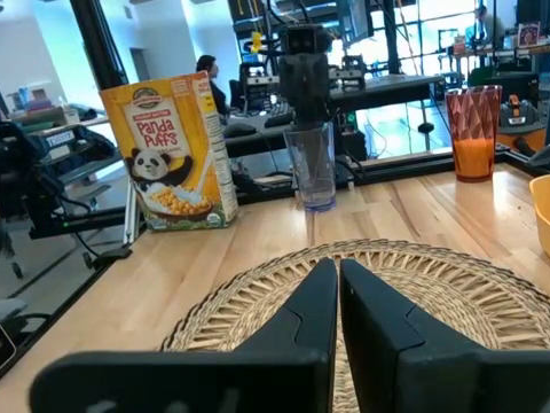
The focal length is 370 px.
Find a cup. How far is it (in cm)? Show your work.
Pixel: (472, 102)
Opposite edges: (452, 133), (495, 133)
Apparent span = 495 - 452 = 43 px
Real span ≈ 7.2 cm
Depth = focal length · real span / apparent span = 370 · 7.2 / 43 = 62.0 cm
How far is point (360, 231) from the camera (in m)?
0.556
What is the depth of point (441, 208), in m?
0.580
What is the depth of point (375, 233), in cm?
54.0
